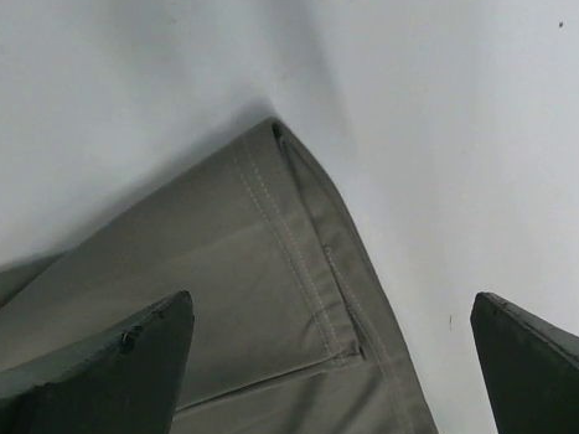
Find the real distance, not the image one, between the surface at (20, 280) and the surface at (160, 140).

Measured in 3D, the distance from the surface at (20, 280) to the surface at (160, 140) is 9.8 cm.

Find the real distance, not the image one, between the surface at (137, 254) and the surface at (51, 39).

Measured in 3D, the distance from the surface at (137, 254) to the surface at (51, 39) is 9.4 cm.

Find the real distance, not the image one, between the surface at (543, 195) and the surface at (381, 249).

Measured in 3D, the distance from the surface at (543, 195) to the surface at (381, 249) is 8.9 cm.

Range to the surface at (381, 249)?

Relative to the camera, the surface at (381, 249) sits at a depth of 24.9 cm.

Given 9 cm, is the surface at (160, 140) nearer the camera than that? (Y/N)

N

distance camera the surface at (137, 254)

From where the picture was taken, the surface at (137, 254) is about 23.2 cm away.

